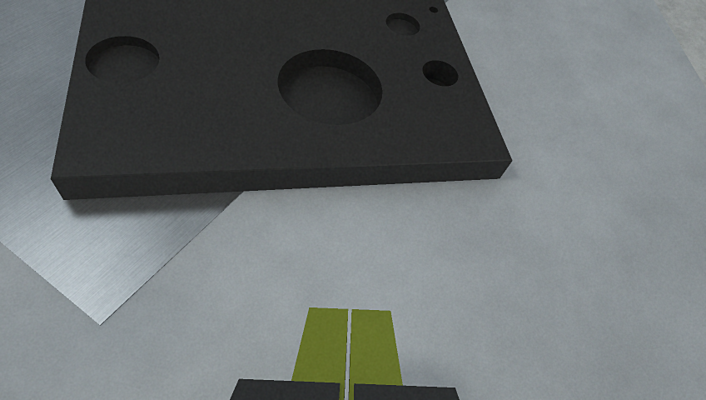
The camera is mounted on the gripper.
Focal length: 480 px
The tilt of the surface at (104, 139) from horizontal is 0°.
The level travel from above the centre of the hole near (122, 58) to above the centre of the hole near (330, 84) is 4 inches.
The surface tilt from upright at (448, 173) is 0°.
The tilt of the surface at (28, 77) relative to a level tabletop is 0°.
